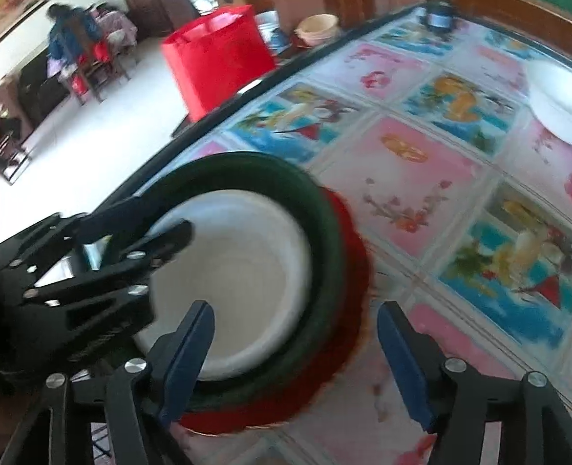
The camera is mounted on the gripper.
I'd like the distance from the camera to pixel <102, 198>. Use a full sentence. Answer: From the viewpoint of this photo, pixel <102, 198> is 1.566 metres away.
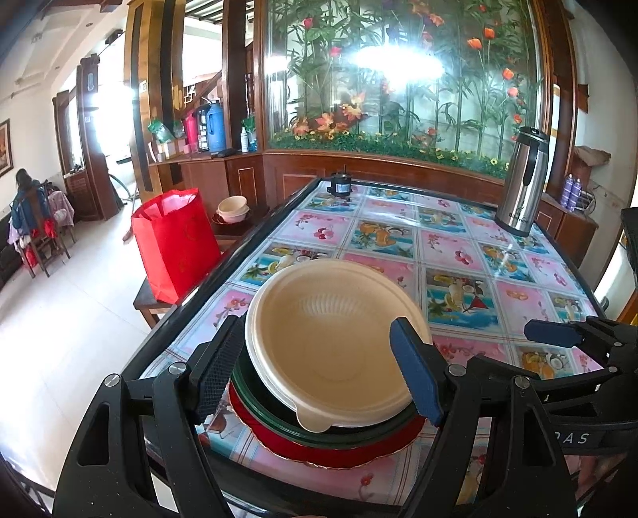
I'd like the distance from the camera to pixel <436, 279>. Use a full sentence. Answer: From the viewpoint of this photo, pixel <436, 279> is 0.373 metres away.
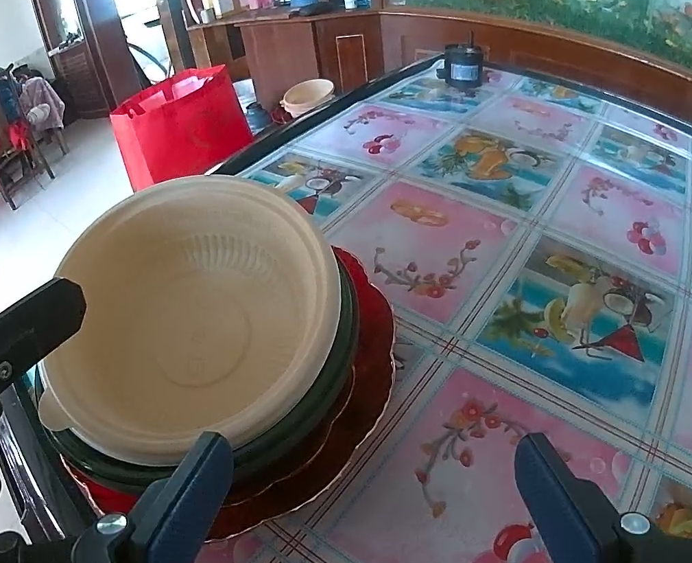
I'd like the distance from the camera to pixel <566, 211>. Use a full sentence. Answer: From the viewpoint of this photo, pixel <566, 211> is 0.338 metres away.
